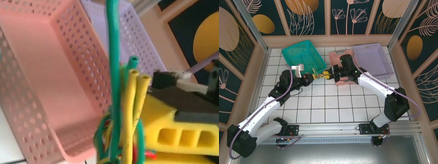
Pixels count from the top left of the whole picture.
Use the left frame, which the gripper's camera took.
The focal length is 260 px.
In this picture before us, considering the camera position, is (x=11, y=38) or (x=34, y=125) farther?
(x=11, y=38)

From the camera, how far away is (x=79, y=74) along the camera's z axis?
1.708 ft

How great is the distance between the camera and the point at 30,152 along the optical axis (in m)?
0.335

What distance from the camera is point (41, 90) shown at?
17.01 inches

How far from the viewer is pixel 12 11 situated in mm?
459

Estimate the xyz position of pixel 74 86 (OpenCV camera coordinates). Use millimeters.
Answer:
(-68, 9, 503)

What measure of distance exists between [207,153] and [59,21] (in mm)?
460

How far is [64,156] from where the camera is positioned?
0.294 m

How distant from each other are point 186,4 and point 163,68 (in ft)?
0.824

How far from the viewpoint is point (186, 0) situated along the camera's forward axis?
0.823m

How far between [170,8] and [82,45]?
448 millimetres

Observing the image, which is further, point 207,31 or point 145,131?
point 207,31

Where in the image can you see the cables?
[121,140]

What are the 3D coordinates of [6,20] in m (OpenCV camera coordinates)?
(-0.179, -0.106, 0.453)

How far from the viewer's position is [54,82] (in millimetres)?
466

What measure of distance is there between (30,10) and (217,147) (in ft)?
1.427

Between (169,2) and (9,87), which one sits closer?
(9,87)

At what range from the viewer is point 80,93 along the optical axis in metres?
0.506
